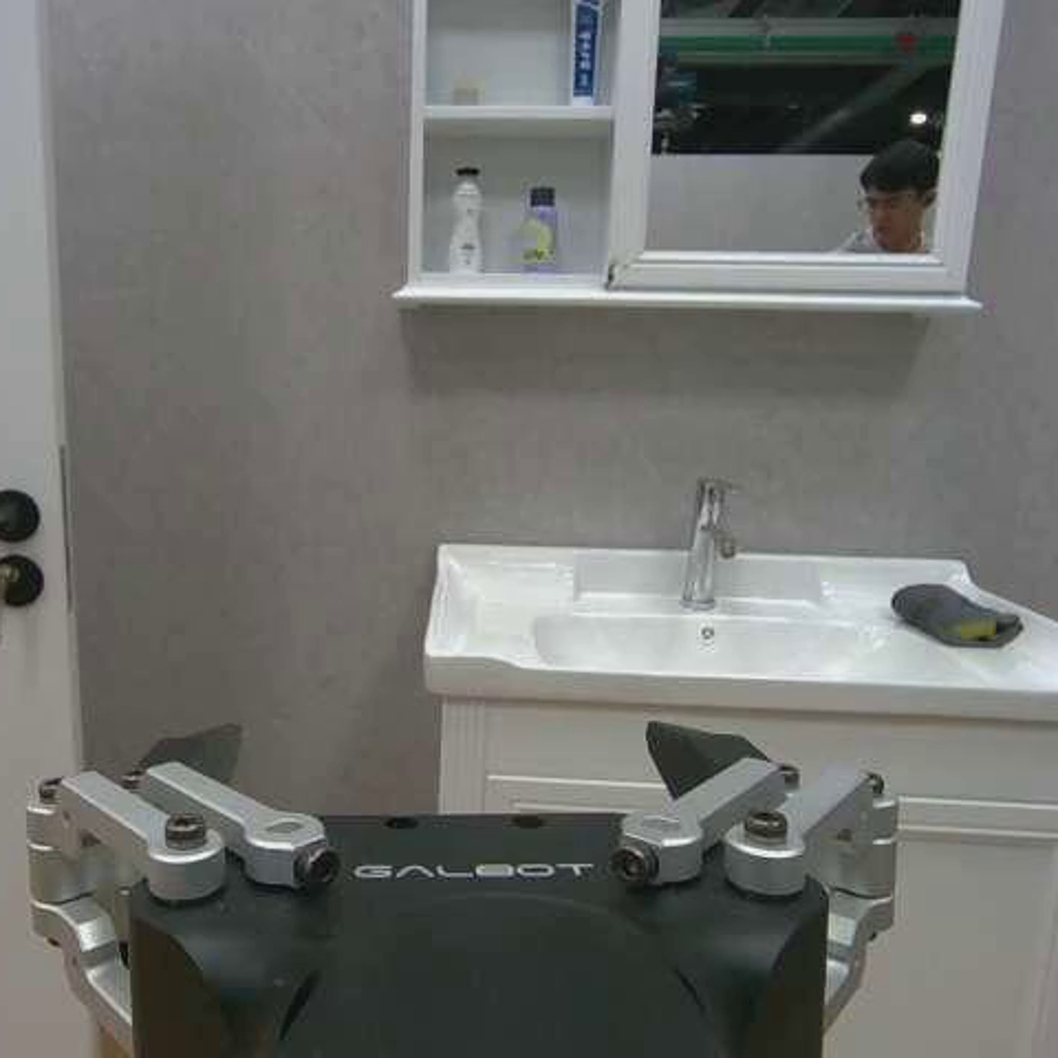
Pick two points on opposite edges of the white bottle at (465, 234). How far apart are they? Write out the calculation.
Physical size ≈ 14.5 cm
Edges: (465, 168), (465, 272)
Size in the image = 272 − 168 = 104 px
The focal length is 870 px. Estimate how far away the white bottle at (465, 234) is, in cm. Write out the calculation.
Depth = focal length × physical size / size in the image = 870 × 14.5 / 104 = 121.3 cm
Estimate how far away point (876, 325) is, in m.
1.294
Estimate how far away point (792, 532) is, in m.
1.361
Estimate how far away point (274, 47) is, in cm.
127.9
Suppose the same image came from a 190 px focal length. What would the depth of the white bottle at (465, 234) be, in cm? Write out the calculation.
Depth = focal length × physical size / size in the image = 190 × 14.5 / 104 = 26.5 cm
